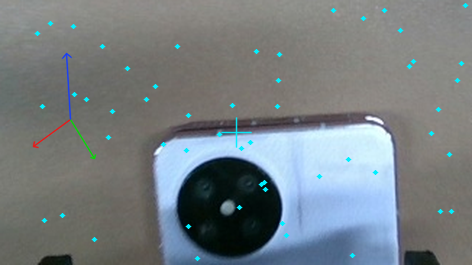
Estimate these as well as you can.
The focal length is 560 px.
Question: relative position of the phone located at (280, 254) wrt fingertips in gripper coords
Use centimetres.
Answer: 1.2 cm right; 0.2 cm up; 0.1 cm forward.

